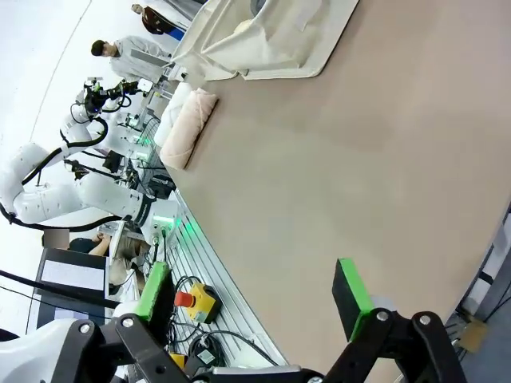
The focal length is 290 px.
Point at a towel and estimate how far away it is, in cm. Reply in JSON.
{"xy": [190, 124], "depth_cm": 69.9}
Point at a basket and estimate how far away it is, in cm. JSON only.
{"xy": [271, 44], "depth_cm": 35.7}
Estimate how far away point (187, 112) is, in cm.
69.4
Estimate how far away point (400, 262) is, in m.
0.222
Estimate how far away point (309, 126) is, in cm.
38.4
